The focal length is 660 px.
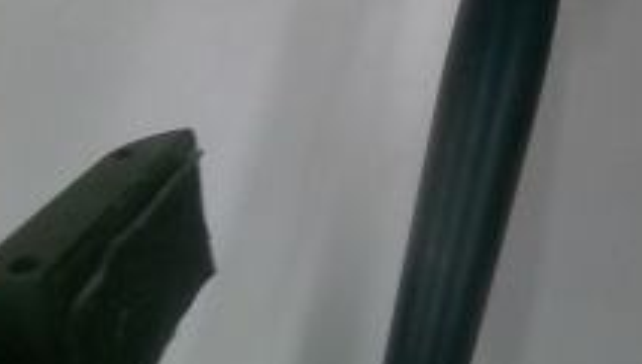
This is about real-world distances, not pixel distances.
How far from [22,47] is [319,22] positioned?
3.14 inches

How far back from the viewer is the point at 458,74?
0.10 metres

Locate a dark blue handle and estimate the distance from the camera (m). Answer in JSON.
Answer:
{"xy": [476, 180], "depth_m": 0.100}

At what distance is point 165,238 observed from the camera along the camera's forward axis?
84 mm

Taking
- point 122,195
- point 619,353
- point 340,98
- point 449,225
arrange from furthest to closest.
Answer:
point 340,98
point 619,353
point 449,225
point 122,195

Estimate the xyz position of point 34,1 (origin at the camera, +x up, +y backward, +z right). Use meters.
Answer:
(0.050, -0.189, -0.078)

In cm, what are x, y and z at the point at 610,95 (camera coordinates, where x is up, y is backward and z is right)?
(2.4, -17.2, 8.0)

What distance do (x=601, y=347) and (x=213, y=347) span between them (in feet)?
0.30

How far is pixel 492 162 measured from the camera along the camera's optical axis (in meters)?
0.10

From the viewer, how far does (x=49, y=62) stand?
0.18 metres

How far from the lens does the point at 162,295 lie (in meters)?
0.08

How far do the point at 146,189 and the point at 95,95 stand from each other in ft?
0.36

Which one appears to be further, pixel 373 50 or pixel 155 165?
pixel 373 50

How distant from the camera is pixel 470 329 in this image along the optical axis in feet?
0.31

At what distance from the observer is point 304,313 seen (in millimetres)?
163

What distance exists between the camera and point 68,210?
7.5cm

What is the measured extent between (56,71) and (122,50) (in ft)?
0.06

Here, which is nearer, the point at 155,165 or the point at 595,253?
the point at 155,165
